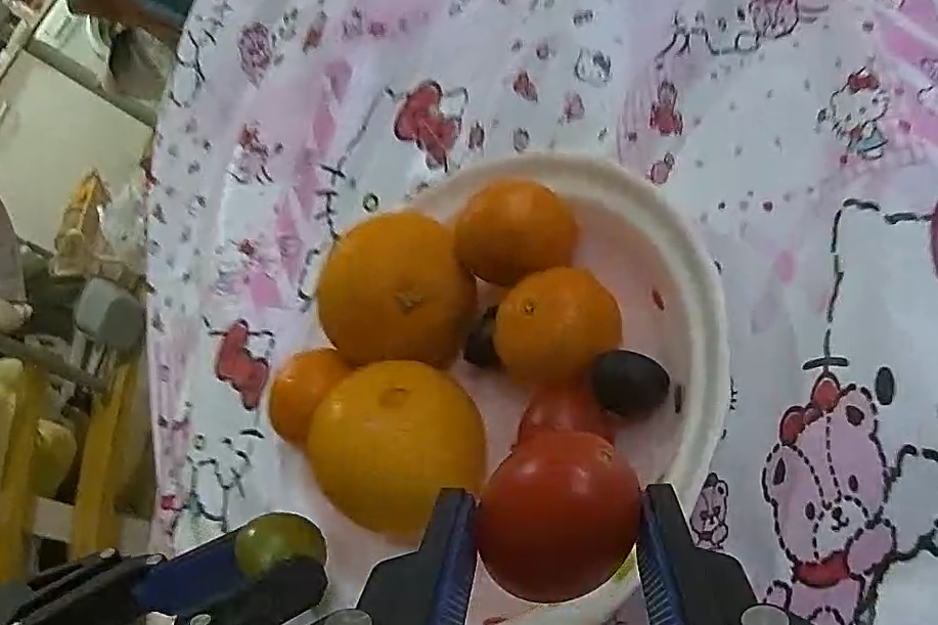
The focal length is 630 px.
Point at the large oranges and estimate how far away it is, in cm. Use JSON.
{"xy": [396, 301], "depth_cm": 21.9}
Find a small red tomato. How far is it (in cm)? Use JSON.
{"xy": [566, 409], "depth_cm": 19.3}
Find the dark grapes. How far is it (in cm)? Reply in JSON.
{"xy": [630, 384], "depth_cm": 18.8}
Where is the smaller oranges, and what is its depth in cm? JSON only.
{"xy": [556, 322], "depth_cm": 19.8}
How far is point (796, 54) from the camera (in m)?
0.21
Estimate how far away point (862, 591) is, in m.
0.14
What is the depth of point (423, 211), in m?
0.26
